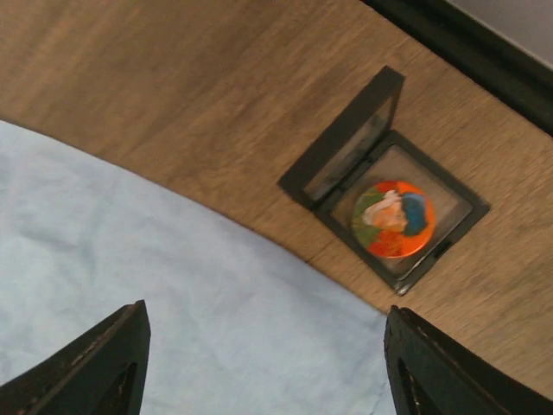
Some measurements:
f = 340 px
**In this picture, how far from the camera is the point at [241, 129]? Tell me briefly.**
It's about 23.7 cm away.

**What's the depth of the open black frame box at [449, 203] in this frame? Tell me briefly.**
The camera is 18.7 cm from the open black frame box at [449, 203].

**Give an estimate of the distance between the brooch at [393, 219] and the point at [266, 398]. Tell me briefly.**
Around 13.1 cm.

**Estimate the camera's range to the brooch at [393, 219]. Tell me briefly.**
It's 19.1 cm away.

**which one is more distant the point at [423, 41] or the point at [115, 150]
Tell me briefly.**
It would be the point at [115, 150].

